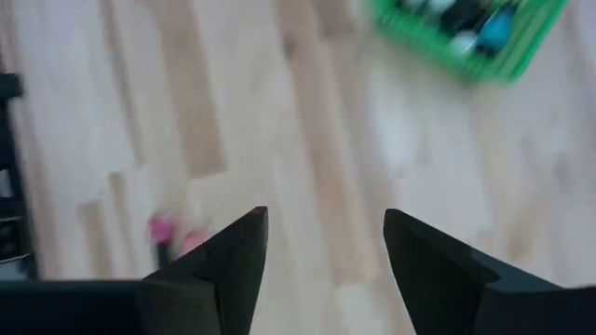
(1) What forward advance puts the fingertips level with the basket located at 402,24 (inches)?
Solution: 9.3 in
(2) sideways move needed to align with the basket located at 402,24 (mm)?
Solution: right 95 mm
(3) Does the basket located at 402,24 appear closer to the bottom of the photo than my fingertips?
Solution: no
